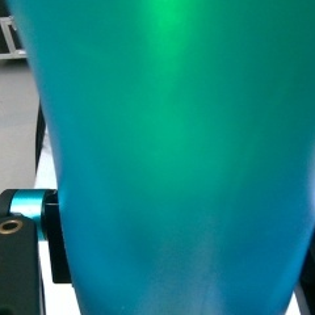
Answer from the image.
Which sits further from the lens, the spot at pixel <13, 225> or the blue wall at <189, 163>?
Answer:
The spot at pixel <13, 225>.
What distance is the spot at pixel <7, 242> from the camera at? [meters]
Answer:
Depth: 0.063 m.
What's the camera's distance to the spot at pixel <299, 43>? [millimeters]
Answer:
It's about 40 mm away.
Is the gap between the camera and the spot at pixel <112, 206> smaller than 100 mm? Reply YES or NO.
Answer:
YES.
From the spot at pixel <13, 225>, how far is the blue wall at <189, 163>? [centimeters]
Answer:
It comes to 5.1 cm.
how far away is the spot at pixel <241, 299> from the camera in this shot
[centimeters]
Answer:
That's 6.7 cm.
